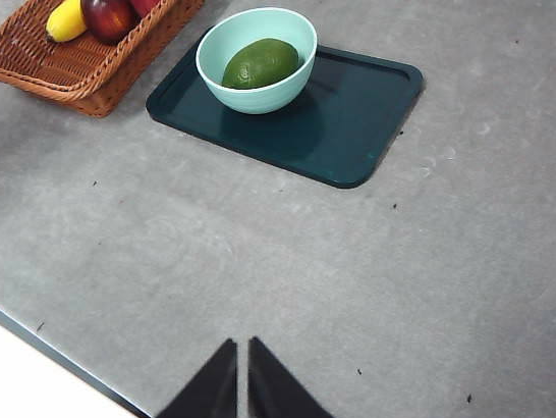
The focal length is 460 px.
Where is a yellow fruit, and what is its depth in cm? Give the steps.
Location: (66, 19)
Endpoints: (44, 25), (82, 17)
Apparent size = sqrt((82 - 44)^2 + (25 - 17)^2) = 39 px
Actual size ≈ 4.6 cm
Depth = focal length * actual size / apparent size = 460 * 4.6 / 39 = 54.3 cm
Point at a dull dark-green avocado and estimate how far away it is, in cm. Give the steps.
Location: (260, 63)
Endpoints: (223, 76), (297, 51)
Apparent size = sqrt((297 - 223)^2 + (76 - 51)^2) = 78 px
Actual size ≈ 7.6 cm
Depth = focal length * actual size / apparent size = 460 * 7.6 / 78 = 44.8 cm
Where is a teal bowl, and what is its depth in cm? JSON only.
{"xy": [242, 90], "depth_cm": 42.3}
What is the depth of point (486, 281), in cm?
35.5
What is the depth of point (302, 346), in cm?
35.5
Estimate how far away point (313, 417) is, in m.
0.082
